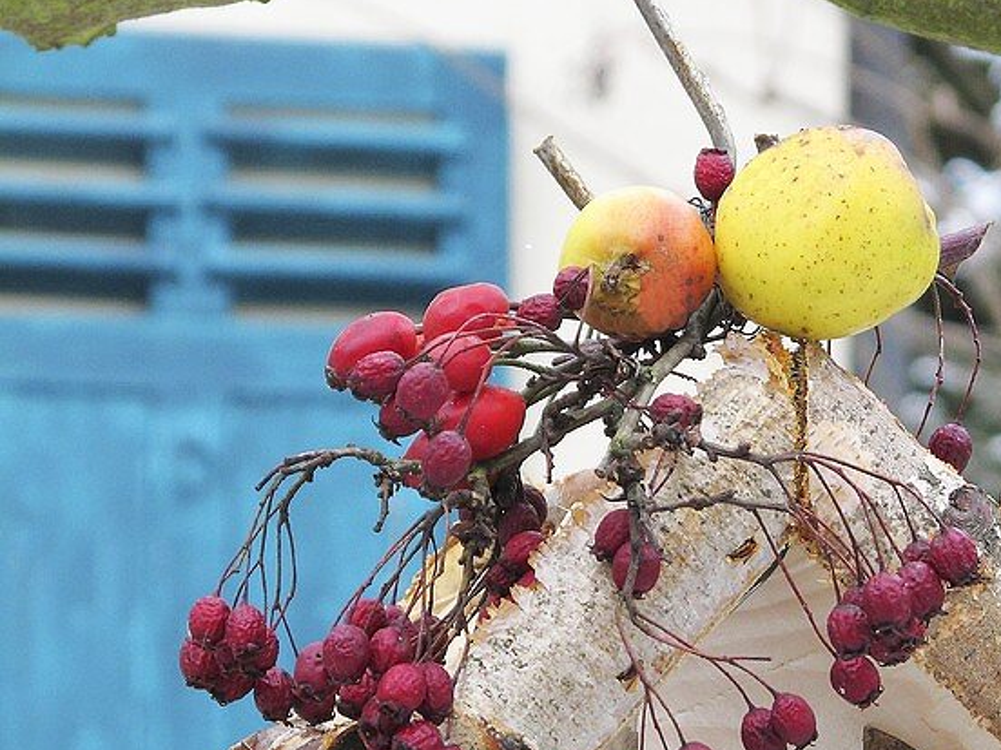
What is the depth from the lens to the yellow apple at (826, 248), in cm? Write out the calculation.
Edges: (713, 234), (938, 234)
Physical span across the view ≈ 5.5 cm
Span in pixels = 938 − 713 = 225 px
Focal length ≈ 10010 px
Depth = focal length × physical span / span in pixels = 10010 × 5.5 / 225 = 244.7 cm
